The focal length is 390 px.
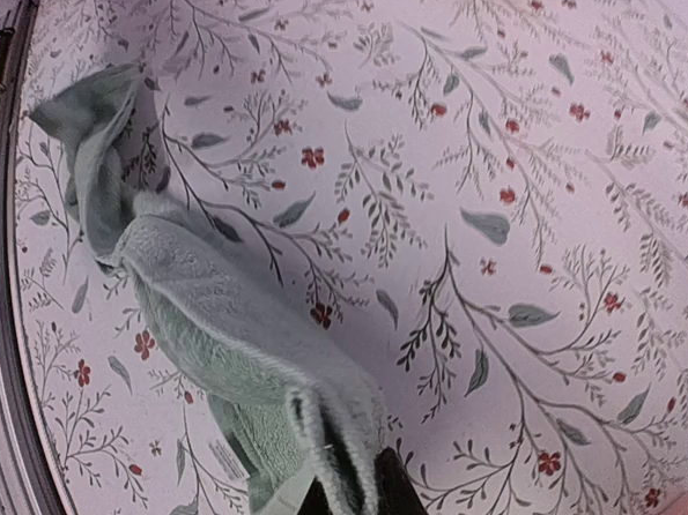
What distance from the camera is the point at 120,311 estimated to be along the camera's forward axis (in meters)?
0.243

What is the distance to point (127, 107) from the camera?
11.17 inches

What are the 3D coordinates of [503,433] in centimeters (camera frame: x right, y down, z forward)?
(9.0, 10.0, 19.6)

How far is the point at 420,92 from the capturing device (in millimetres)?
261

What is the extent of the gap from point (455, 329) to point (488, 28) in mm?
245

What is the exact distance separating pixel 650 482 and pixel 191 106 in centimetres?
42.9

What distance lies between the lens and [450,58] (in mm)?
268

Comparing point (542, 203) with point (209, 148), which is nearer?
point (542, 203)

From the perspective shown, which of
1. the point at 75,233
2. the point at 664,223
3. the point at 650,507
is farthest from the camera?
the point at 75,233

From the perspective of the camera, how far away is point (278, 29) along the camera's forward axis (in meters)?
0.297

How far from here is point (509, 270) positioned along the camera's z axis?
8.69 inches

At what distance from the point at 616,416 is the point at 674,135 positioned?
0.741 feet

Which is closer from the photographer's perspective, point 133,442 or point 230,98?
point 133,442

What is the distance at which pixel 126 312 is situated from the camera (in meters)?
0.243

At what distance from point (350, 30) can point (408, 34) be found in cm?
4.7

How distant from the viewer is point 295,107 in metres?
0.270

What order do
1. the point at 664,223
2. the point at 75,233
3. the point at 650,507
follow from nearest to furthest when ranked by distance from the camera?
the point at 650,507
the point at 664,223
the point at 75,233

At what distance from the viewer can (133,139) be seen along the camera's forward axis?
284 mm

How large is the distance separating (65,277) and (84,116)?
14.4 centimetres

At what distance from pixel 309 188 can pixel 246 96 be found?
99 millimetres

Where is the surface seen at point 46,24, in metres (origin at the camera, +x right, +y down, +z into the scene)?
(-0.421, -0.329, 0.379)

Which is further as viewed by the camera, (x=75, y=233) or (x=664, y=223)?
(x=75, y=233)

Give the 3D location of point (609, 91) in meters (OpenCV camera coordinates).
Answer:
(0.212, -0.134, 0.247)
